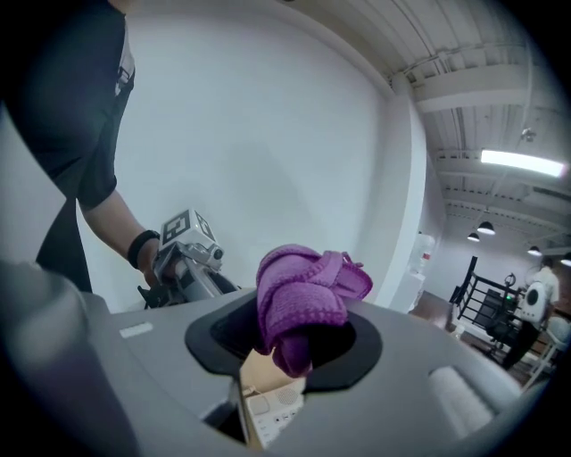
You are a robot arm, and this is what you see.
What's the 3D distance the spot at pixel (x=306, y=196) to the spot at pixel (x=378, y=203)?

Around 0.720 meters, point to point.

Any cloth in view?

Yes

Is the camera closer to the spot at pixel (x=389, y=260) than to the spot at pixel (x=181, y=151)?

No

